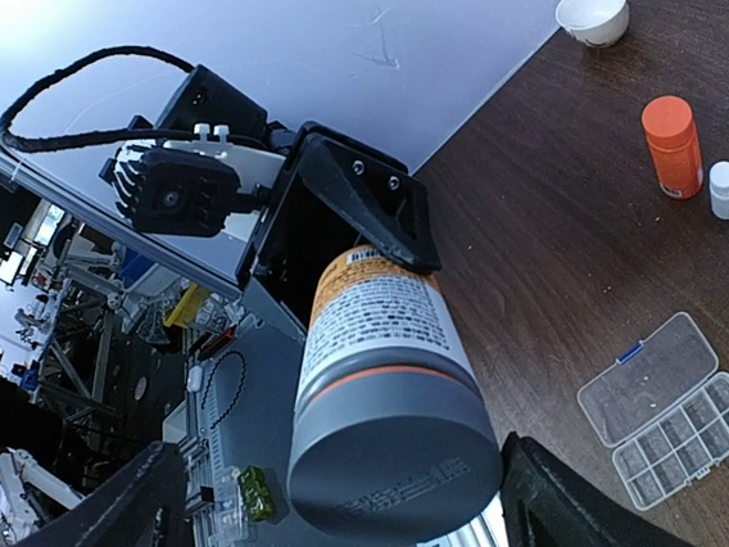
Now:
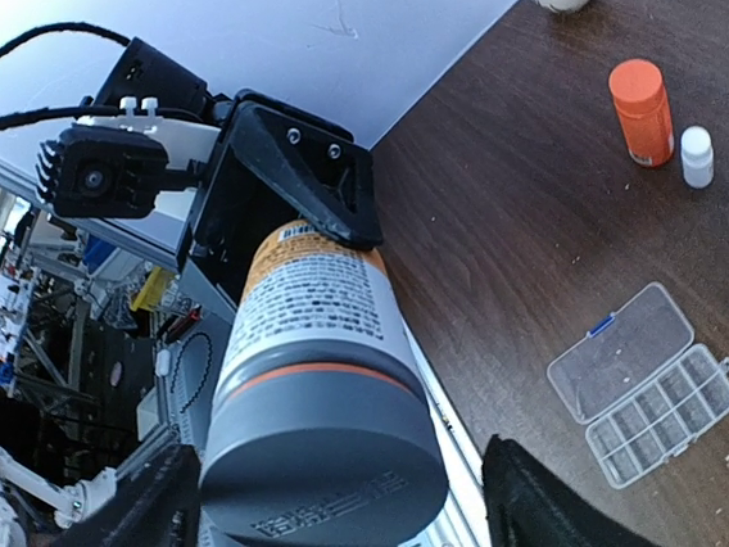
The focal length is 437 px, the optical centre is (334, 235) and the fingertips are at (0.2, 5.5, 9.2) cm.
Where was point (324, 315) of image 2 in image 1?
[399, 327]
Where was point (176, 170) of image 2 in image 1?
[245, 194]
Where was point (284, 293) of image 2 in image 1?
[361, 308]
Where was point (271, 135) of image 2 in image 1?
[339, 166]
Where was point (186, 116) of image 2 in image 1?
[252, 143]
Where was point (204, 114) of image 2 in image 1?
[265, 141]
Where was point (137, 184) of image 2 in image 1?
[210, 205]
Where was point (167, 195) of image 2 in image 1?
[235, 217]
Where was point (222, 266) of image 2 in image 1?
[283, 285]
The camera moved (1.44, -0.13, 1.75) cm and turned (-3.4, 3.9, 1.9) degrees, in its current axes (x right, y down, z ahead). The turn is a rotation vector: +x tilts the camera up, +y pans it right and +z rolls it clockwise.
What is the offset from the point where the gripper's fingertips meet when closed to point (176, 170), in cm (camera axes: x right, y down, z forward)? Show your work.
Same point in image 1: (245, 194)
Lens distortion: too large to triangulate
Depth ≈ 19.3 cm
Right of the camera ≈ -7.4 cm
Down from the camera ≈ -3.1 cm
From the fingertips = (right, down, depth) - fingertips = (-7.4, -3.1, 19.3) - (0.2, 5.5, 9.2) = (-7.6, -8.6, 10.1) cm
Between the fingers? no
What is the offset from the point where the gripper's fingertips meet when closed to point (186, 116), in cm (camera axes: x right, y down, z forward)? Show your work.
Same point in image 1: (252, 143)
Lens distortion: too large to triangulate
Depth ≈ 23.1 cm
Right of the camera ≈ -8.4 cm
Down from the camera ≈ -6.8 cm
From the fingertips = (right, down, depth) - fingertips = (-8.4, -6.8, 23.1) - (0.2, 5.5, 9.2) = (-8.6, -12.3, 13.9) cm
Between the fingers? no
